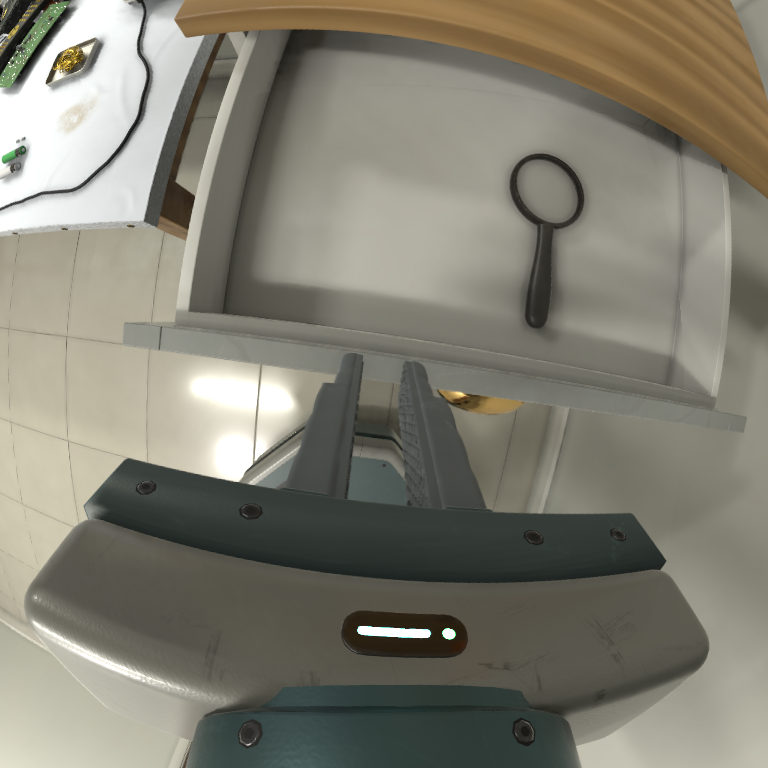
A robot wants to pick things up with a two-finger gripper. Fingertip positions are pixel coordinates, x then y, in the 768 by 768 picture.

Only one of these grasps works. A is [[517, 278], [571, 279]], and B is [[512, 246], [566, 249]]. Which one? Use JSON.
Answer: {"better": "B", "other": "off_balance"}

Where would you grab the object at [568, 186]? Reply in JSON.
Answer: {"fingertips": [[523, 237], [570, 239]]}

